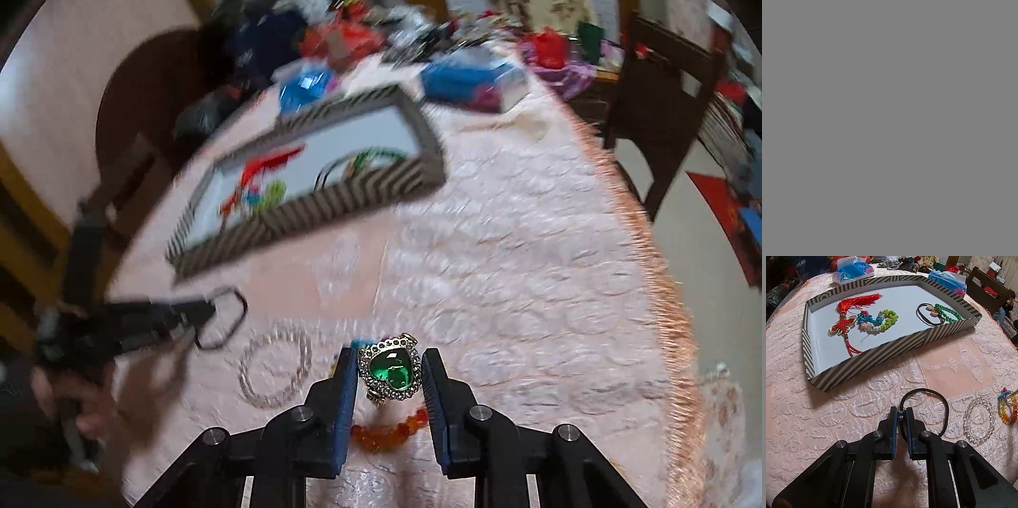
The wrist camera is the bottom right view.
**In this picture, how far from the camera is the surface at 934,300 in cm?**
Its depth is about 23.6 centimetres.

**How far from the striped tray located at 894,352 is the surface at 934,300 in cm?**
21.9 centimetres or so.

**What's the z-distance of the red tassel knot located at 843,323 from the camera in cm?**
Approximately 16.9 centimetres.

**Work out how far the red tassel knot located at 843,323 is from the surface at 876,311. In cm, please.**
Roughly 6.8 centimetres.

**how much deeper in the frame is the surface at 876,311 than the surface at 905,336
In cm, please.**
Just about 7.2 centimetres.

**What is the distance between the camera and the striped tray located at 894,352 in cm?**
Close to 14.4 centimetres.

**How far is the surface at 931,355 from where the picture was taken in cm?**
16.1 centimetres.

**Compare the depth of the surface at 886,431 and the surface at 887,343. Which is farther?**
The surface at 887,343 sits farther back.

